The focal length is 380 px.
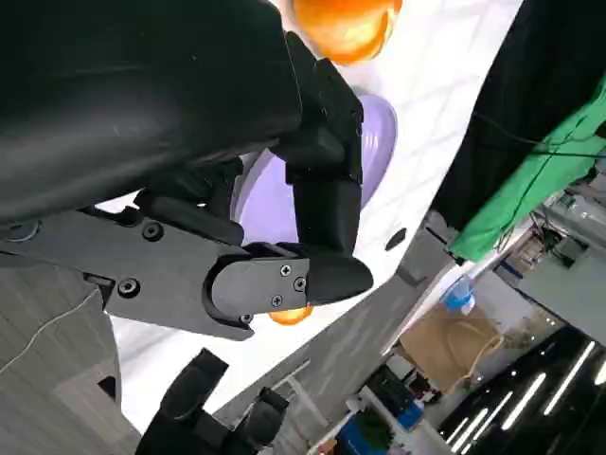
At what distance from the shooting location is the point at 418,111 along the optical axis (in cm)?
43.8

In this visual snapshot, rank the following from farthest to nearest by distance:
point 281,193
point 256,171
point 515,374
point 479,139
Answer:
1. point 515,374
2. point 479,139
3. point 281,193
4. point 256,171

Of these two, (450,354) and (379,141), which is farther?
(450,354)

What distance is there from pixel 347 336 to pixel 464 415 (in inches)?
114.67

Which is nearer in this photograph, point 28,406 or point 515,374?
point 28,406

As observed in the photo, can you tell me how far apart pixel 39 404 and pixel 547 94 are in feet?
5.858

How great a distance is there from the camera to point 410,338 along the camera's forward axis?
1298 millimetres

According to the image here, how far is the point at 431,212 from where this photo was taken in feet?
3.091

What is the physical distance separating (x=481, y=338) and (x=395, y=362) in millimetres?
4670

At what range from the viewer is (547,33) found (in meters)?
0.603

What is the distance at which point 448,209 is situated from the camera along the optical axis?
89.0 cm

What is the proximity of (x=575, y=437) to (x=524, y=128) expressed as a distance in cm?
517.2

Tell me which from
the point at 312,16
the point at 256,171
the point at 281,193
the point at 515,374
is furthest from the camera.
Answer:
the point at 515,374

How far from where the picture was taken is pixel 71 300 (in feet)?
3.732

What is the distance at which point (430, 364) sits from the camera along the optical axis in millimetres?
1242

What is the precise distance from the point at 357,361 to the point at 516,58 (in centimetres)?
417.4

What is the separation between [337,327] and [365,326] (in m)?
0.662

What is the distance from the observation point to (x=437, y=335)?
126.9 cm

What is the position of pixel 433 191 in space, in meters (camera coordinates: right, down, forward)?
(0.227, -0.067, 0.676)

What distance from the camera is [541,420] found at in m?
4.542

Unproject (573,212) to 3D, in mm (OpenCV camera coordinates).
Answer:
(1005, -62, 1399)

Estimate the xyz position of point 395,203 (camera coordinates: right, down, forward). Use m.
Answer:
(0.136, -0.040, 0.584)

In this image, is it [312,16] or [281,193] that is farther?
[281,193]
